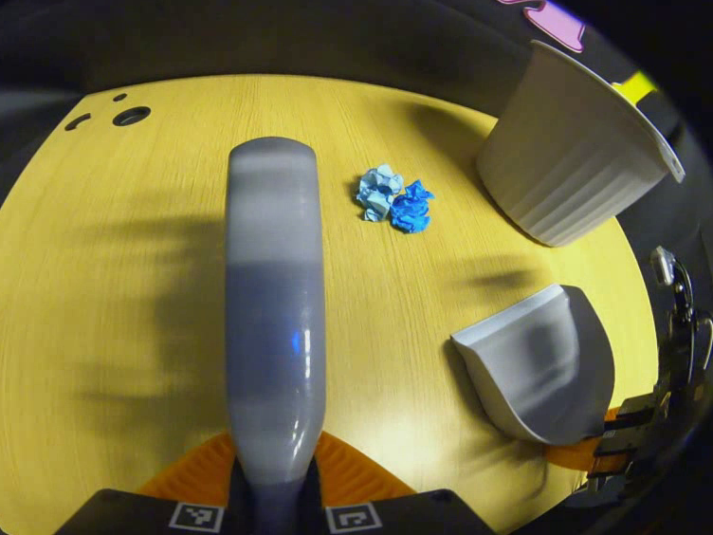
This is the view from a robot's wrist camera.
Seen from the camera, the point at (340, 456) lies at a depth of 9.7 centimetres.
The camera depth at the point at (419, 357) is 22.5 centimetres.
Of the point at (452, 212) and the point at (529, 358), the camera is closer to the point at (529, 358).
The photo places the point at (370, 150) at a depth of 33.1 centimetres.
In this image, the depth of the point at (491, 156) is roughly 33.0 centimetres.
